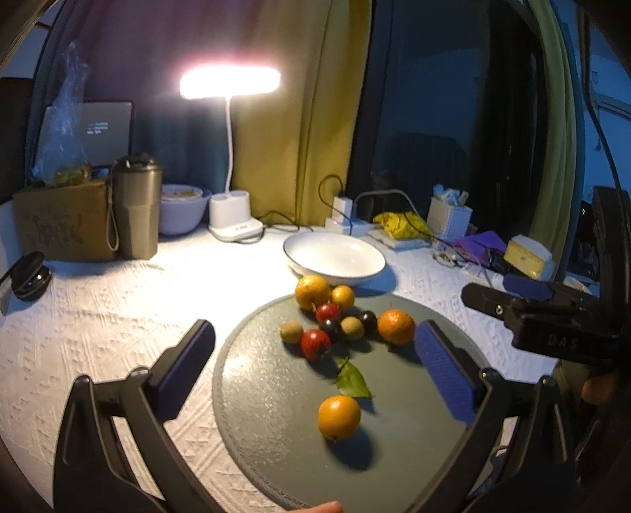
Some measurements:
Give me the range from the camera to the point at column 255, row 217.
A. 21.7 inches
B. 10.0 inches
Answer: A.
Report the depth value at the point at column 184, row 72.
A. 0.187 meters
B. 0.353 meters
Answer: B.
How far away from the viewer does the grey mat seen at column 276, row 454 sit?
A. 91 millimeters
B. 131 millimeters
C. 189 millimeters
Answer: B.
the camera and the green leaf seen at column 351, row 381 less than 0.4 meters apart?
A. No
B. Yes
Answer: B.
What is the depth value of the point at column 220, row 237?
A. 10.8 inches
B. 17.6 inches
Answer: B.
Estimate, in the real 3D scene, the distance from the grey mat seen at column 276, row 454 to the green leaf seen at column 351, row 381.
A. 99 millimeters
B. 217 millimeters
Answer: A.
